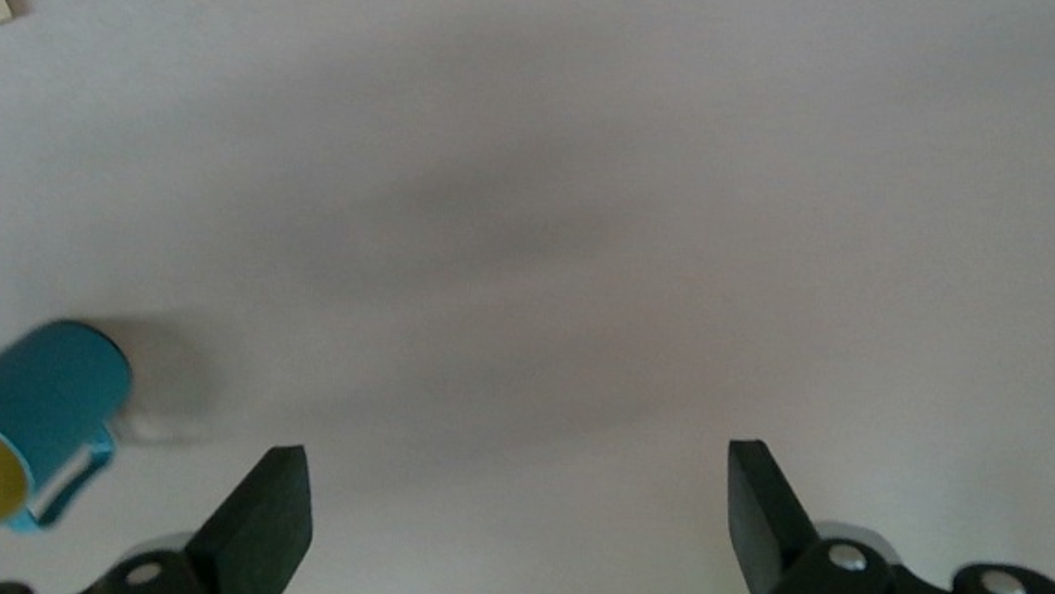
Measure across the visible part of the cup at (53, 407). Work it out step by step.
Physical size: about 13.5 cm
Endpoints: (53, 324), (53, 523)
Apparent size = 523 - 324 = 199 px
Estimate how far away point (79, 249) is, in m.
0.445
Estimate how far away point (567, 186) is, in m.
0.414
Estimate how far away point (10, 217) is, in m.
0.439
